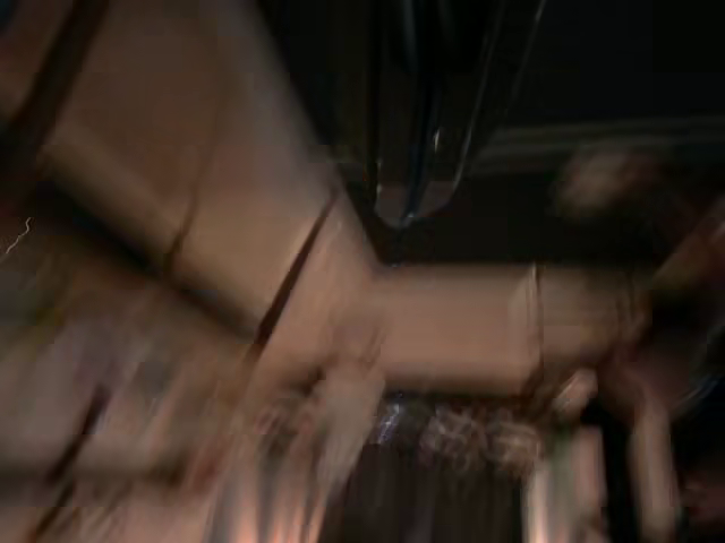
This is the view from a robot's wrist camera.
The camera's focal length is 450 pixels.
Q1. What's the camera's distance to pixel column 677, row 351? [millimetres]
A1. around 980 millimetres

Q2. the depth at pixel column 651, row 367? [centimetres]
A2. around 100.9 centimetres

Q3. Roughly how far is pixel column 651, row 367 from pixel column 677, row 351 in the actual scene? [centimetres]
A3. around 6.3 centimetres

